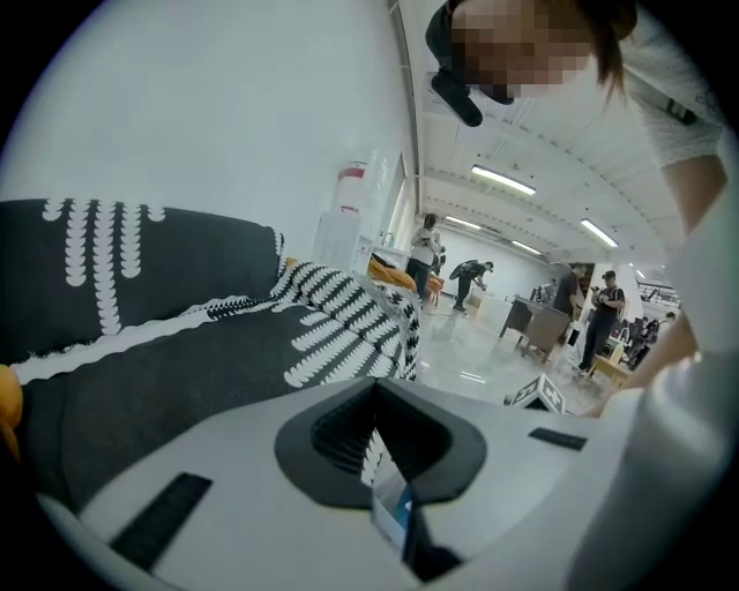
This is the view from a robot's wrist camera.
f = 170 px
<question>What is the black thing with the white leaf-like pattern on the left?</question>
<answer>It is a piece of patterned fabric covering what looks like a seat.</answer>
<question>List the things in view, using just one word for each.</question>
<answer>People, fabric, lights, tables, floor, wall, ceiling, gripper</answer>
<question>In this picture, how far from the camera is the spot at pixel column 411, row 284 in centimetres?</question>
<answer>162</answer>
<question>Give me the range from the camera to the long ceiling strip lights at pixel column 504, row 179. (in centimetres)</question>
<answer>220</answer>
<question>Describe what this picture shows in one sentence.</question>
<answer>A wide-angle view from a gripper shows black and white patterned fabric beside a white wall, with a person leaning in close and several people working in a bright room behind.</answer>
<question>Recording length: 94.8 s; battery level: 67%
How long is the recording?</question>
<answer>The recording is 94.8 seconds long.</answer>
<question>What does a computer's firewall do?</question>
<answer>Blocks unwanted network traffic</answer>
